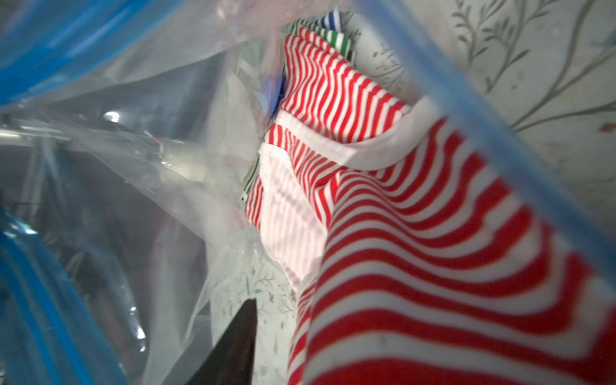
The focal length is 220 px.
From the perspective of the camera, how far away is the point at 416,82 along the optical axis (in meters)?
0.132

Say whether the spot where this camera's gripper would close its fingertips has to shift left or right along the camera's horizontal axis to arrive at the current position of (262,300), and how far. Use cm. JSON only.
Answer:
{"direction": "left", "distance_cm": 5.3}

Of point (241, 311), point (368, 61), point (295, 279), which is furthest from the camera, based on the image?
point (295, 279)

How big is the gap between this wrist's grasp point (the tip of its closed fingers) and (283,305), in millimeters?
189

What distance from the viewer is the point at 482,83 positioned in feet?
0.361

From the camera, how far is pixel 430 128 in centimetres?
11.9

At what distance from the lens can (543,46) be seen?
0.093m

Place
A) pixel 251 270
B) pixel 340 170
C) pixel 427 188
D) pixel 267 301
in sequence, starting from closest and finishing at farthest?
pixel 427 188
pixel 340 170
pixel 267 301
pixel 251 270

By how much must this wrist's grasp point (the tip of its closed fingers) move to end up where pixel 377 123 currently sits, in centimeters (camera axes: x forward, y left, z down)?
(4.2, -4.9, -9.0)

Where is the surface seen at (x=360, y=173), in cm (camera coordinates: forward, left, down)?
(13.3, -3.8, -0.9)

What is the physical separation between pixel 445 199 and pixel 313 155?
0.093 m

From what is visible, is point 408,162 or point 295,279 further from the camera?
point 295,279

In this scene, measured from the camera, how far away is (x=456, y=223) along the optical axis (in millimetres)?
92

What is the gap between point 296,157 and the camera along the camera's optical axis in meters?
0.188

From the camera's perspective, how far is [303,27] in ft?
0.648

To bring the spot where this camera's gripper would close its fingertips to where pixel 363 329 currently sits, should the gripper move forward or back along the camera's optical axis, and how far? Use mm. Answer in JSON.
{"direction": "back", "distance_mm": 42}

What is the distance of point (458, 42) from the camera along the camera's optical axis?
0.119 m

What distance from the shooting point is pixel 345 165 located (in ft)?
0.467

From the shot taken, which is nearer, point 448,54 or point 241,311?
point 241,311

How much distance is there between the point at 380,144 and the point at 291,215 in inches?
4.00

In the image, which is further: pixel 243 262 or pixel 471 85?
pixel 243 262

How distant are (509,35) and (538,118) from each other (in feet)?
0.132

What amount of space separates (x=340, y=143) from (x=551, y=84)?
97mm

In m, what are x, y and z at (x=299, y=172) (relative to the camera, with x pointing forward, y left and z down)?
(0.182, 0.000, -0.013)

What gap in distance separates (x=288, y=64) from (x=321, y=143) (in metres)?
0.110

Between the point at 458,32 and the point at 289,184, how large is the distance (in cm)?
15.2

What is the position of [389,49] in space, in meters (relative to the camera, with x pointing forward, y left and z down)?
(0.152, -0.064, -0.091)
